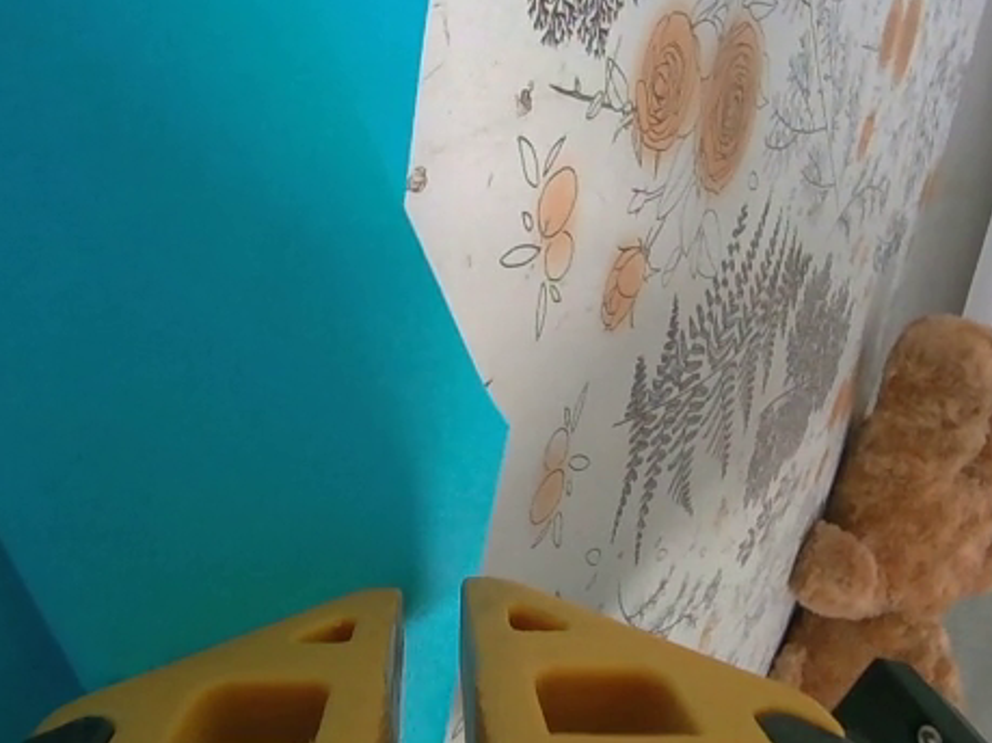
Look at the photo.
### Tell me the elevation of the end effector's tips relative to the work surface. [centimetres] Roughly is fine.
2 cm

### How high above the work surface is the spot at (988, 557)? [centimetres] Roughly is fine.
9 cm

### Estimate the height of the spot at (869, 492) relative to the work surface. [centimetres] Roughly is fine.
2 cm

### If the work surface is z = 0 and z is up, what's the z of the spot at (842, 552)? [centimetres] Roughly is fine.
2 cm

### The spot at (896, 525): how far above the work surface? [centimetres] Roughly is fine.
4 cm

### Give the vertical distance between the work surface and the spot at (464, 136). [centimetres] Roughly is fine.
0 cm

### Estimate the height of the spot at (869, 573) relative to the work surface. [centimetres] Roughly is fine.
4 cm

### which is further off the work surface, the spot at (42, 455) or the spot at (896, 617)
the spot at (896, 617)

